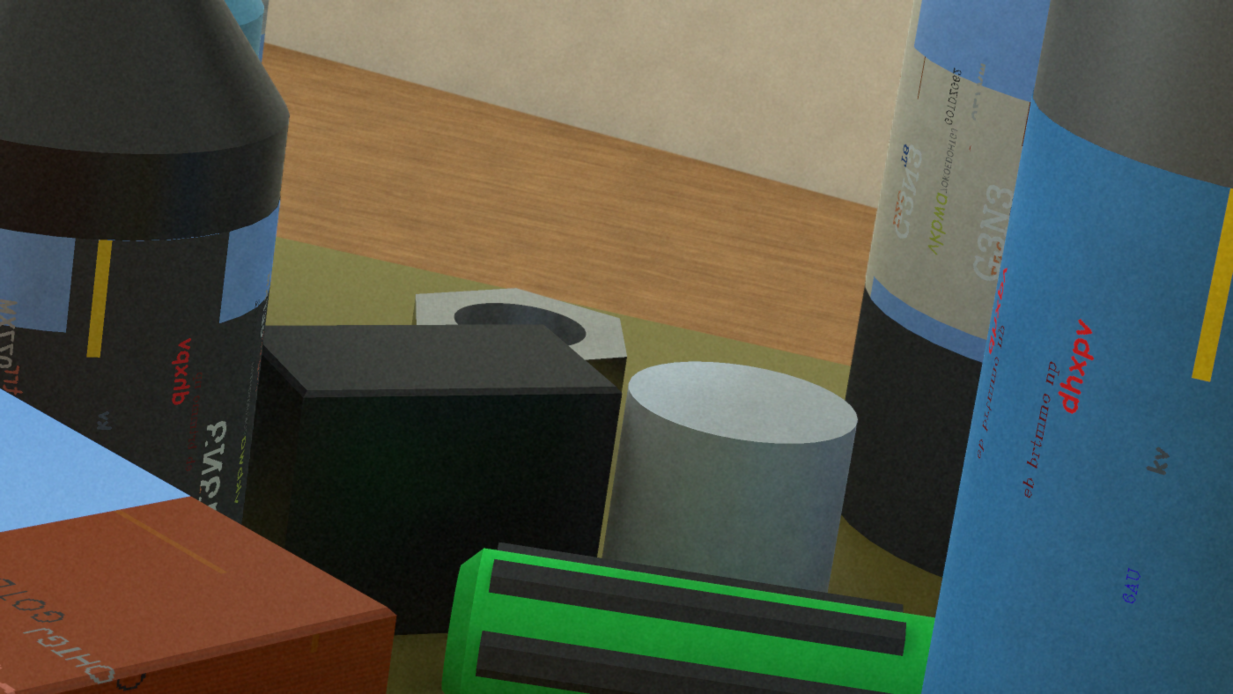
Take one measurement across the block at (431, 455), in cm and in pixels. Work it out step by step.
Actual size ~ 5.0 cm
Endpoints: (431, 325), (431, 633)
Size in the image = 633 - 325 = 308 px
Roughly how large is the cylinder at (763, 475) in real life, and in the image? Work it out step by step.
Actual size ~ 3.6 cm
Endpoints: (618, 453), (845, 488)
Size in the image = sqrt((845 - 618)**2 + (488 - 453)**2) = 230 px
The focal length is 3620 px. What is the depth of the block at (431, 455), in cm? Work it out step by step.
Depth = focal length * actual size / size in the image = 3620 * 5.0 / 308 = 58.8 cm
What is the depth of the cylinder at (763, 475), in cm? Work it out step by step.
Depth = focal length * actual size / size in the image = 3620 * 3.6 / 230 = 56.7 cm
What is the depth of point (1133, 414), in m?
0.445
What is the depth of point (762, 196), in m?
4.152
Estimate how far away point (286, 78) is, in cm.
434.8
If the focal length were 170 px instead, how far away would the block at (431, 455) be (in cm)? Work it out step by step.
Depth = focal length * actual size / size in the image = 170 * 5.0 / 308 = 2.8 cm
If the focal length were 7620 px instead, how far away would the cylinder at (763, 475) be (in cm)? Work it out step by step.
Depth = focal length * actual size / size in the image = 7620 * 3.6 / 230 = 119.3 cm
